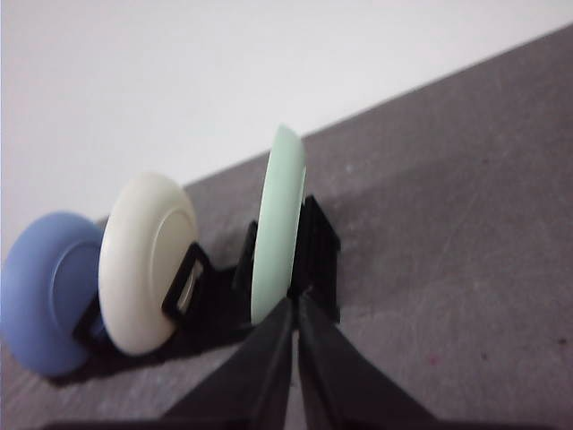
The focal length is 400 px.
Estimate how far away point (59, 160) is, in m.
0.889
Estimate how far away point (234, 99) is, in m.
0.757
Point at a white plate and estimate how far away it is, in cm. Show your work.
Location: (149, 233)
Edge pixels: (121, 349), (165, 177)
Apparent size = √((165 - 121)² + (349 - 177)²) = 178 px
True size ≈ 18.1 cm
Distance = focal length · true size / apparent size = 400 · 18.1 / 178 = 40.7 cm
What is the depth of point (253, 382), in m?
0.078
